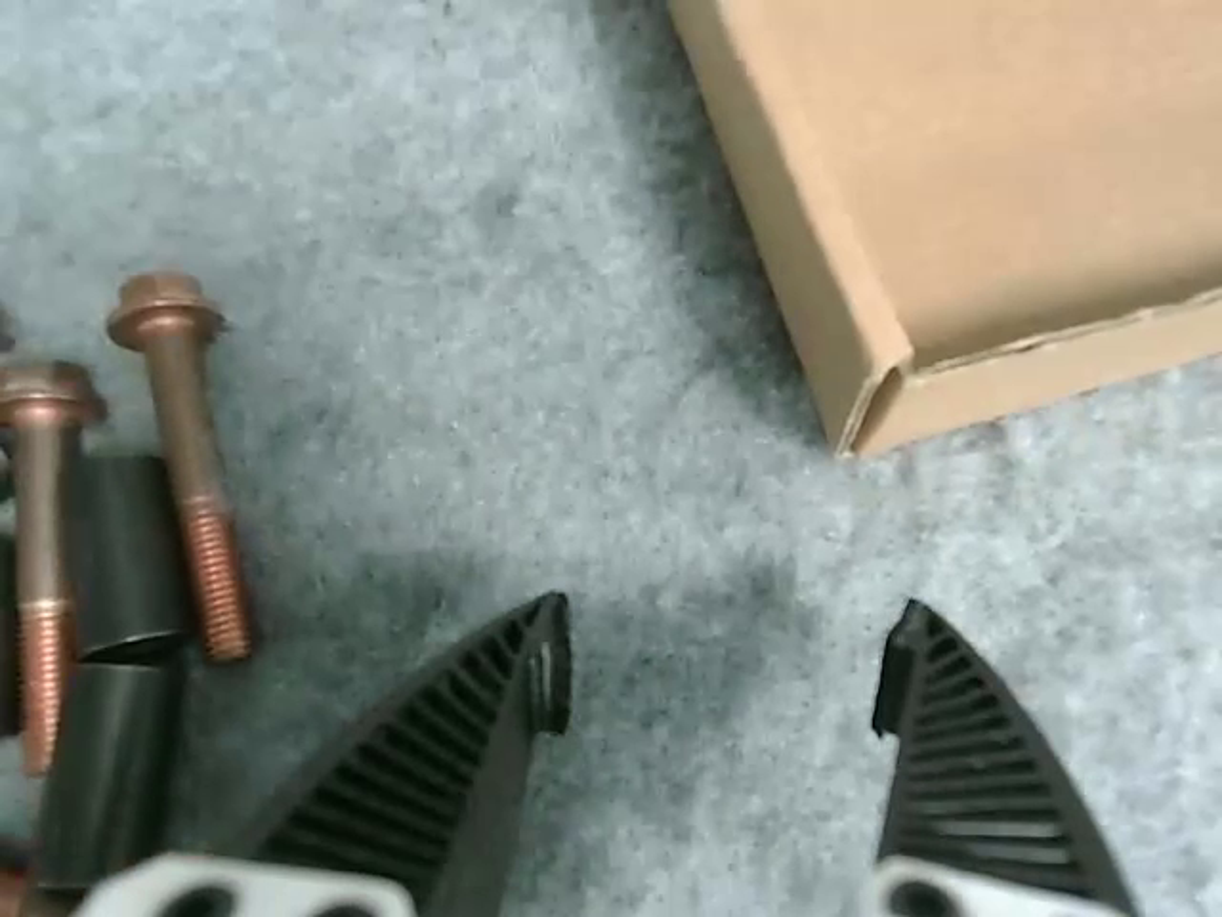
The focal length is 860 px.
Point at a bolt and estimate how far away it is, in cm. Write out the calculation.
Location: (180, 461)
Edges: (149, 274), (245, 586)
Size in the image = √((245 - 149)² + (586 - 274)²) = 326 px
Real size ≈ 5.9 cm
Distance from the camera = focal length · real size / size in the image = 860 · 5.9 / 326 = 15.6 cm
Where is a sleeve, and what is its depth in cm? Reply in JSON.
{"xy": [125, 556], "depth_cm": 14.0}
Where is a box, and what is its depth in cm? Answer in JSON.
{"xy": [993, 193], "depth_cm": 16.0}
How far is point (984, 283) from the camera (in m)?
0.155
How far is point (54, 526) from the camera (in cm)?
14.8
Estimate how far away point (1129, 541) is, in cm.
14.2
